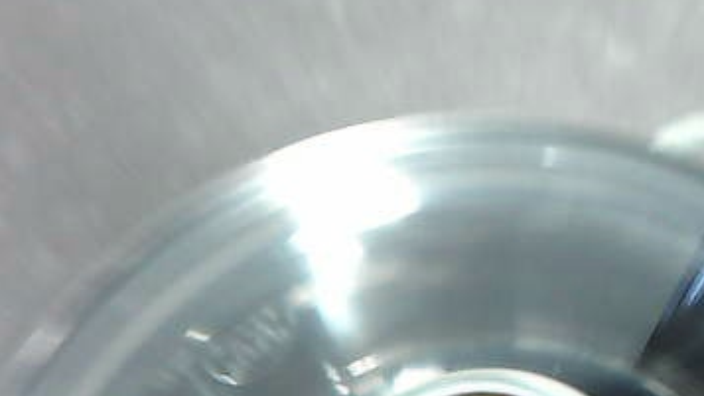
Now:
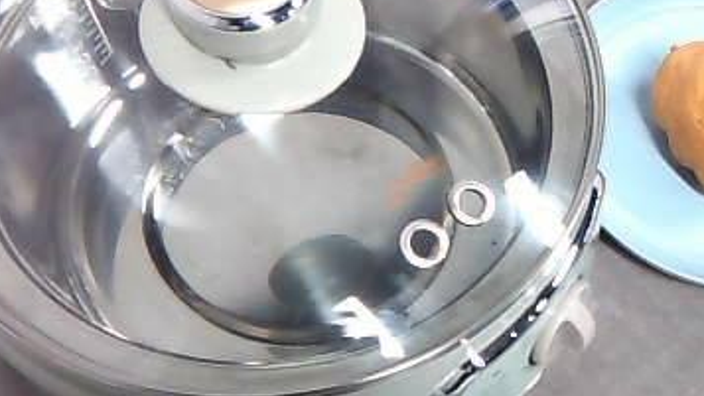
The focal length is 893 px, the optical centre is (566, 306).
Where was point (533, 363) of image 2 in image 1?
out of view
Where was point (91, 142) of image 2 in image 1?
out of view
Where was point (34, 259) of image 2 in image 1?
out of view
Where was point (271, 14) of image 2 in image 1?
out of view
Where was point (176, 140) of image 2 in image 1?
out of view
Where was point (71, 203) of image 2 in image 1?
out of view
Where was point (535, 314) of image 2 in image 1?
out of view
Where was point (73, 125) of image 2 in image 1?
out of view
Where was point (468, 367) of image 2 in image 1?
out of view
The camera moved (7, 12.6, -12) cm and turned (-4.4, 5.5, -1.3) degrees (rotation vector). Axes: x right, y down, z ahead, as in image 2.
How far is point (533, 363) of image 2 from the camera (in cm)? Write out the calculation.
Same point in image 1: out of view, so can't triangulate
Estimated depth ≈ 35.5 cm
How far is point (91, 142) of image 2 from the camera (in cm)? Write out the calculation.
Same point in image 1: out of view, so can't triangulate
Estimated depth ≈ 37.3 cm
